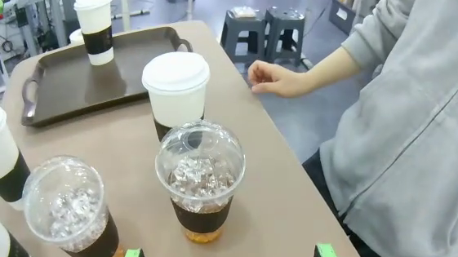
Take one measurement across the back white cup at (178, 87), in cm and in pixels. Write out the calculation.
Physical size ≈ 8.0 cm
Opposite edges: (149, 96), (209, 78)
Apparent size = √((209 - 149)² + (96 - 78)²) = 63 px
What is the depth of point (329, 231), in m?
0.425
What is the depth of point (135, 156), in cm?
46.7
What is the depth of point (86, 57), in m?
0.631
